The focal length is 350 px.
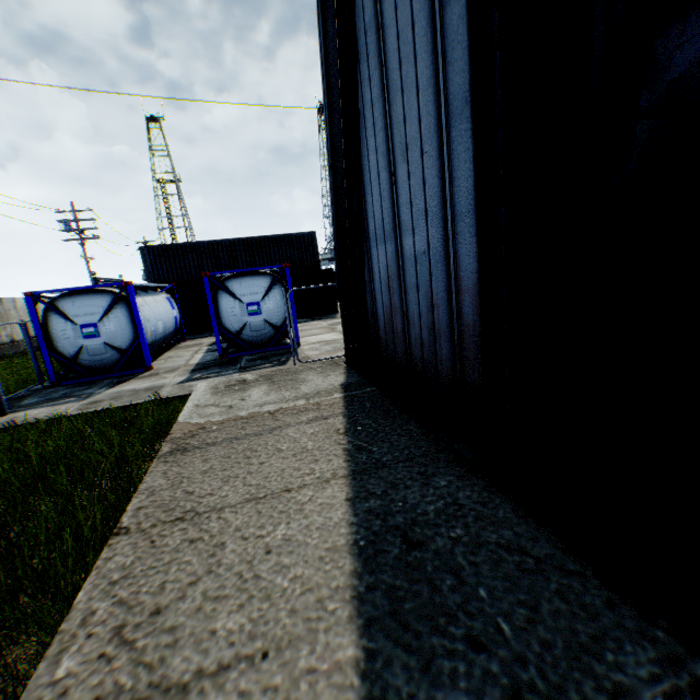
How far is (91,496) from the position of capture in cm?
422

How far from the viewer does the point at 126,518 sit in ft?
9.93

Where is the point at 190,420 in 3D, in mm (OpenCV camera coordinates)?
(-2375, 1053, 5223)

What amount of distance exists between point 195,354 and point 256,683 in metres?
13.6

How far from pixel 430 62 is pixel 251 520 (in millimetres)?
4480

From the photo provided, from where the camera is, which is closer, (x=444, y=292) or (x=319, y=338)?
(x=444, y=292)

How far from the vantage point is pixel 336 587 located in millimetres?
2102

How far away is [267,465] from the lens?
11.9ft

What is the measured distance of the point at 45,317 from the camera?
11117 millimetres

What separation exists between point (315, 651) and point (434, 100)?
4.42 m

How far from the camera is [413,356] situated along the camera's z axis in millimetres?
4914

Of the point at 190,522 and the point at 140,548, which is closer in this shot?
the point at 140,548

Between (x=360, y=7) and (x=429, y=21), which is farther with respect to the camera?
(x=360, y=7)

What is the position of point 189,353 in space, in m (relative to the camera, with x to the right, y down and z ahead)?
(-6.58, 0.16, 14.38)

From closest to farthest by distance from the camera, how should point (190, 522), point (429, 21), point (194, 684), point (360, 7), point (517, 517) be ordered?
point (194, 684)
point (517, 517)
point (190, 522)
point (429, 21)
point (360, 7)

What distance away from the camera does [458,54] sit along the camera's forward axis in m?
2.99

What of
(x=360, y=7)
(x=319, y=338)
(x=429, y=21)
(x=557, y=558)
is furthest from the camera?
(x=319, y=338)

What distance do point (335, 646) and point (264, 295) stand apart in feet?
38.5

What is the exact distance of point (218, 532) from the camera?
8.91 feet

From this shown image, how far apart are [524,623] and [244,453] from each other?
304 cm

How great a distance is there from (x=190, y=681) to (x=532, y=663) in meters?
1.61

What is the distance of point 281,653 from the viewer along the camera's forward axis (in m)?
1.77

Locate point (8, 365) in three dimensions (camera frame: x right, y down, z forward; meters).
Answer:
(-15.37, 0.71, 15.74)
